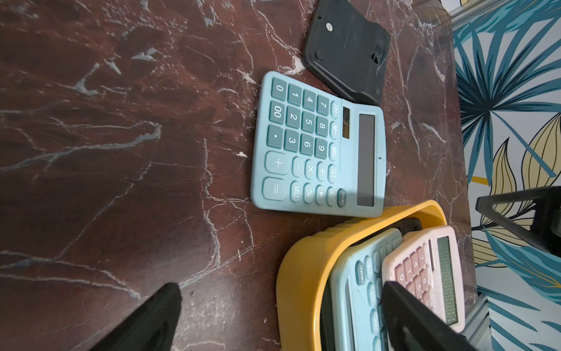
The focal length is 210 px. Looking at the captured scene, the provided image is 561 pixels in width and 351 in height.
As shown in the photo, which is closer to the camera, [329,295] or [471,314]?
[329,295]

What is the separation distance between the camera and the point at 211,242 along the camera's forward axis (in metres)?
0.166

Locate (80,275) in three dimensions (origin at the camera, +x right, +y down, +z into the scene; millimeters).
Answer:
(-115, 53, 122)

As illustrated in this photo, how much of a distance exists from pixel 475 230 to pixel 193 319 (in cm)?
75.0

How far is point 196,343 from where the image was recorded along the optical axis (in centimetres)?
15.5

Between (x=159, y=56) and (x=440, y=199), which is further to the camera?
(x=440, y=199)

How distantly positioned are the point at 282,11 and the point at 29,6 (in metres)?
0.194

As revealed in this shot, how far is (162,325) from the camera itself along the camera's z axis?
83 millimetres

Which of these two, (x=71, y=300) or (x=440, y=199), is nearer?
(x=71, y=300)

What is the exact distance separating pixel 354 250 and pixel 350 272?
0.84 inches

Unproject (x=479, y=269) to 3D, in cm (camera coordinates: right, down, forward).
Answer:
(54.8, 24.2, 58.4)

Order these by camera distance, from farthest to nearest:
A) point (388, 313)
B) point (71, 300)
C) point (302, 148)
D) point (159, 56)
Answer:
point (302, 148) → point (159, 56) → point (71, 300) → point (388, 313)

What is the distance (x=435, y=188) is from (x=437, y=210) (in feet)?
0.681

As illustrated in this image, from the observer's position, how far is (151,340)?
79mm

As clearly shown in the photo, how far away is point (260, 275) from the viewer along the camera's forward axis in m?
0.188

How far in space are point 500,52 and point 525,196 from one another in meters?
0.555

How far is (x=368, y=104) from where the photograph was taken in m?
0.260

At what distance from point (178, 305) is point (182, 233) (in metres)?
0.065

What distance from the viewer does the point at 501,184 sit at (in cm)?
54.7

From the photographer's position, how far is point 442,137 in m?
0.473

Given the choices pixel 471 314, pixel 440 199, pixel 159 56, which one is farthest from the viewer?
pixel 471 314

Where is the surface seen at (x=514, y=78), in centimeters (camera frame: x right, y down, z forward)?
(59.3, -23.1, 53.0)

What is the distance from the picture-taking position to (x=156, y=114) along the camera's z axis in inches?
5.86
